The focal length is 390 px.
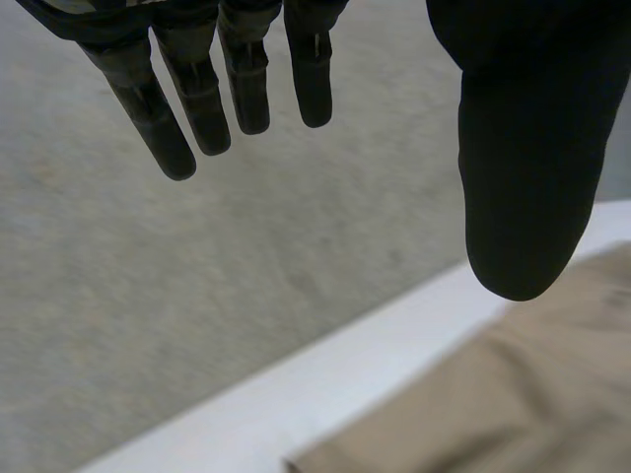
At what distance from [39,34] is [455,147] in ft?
2.322

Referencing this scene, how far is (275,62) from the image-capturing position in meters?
0.648

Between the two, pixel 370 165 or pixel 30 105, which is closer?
pixel 30 105

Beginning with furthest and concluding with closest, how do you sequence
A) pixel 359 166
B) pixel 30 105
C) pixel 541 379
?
pixel 359 166
pixel 30 105
pixel 541 379

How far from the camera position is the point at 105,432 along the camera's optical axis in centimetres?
55.7

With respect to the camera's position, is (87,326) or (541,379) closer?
(541,379)

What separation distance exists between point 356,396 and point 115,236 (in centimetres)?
40.6

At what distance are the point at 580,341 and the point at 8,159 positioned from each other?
0.726m

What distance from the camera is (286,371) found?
0.602 metres

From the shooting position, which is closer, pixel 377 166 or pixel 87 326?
pixel 87 326

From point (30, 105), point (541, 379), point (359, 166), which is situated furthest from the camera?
point (359, 166)

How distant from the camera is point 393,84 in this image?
72.0 cm

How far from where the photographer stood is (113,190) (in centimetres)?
56.6

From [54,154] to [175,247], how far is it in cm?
20.9

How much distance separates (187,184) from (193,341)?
24.3 centimetres

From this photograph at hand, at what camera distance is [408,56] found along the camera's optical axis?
731 mm

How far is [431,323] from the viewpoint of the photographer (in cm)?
57.8

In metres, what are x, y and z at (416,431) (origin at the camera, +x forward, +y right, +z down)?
(0.345, 0.090, 0.172)

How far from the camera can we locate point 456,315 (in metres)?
0.576

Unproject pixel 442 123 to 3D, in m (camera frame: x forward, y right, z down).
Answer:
(0.753, 0.245, -0.227)

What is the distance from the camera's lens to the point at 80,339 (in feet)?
1.800

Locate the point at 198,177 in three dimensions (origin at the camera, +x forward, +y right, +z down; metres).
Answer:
(0.605, -0.184, -0.097)
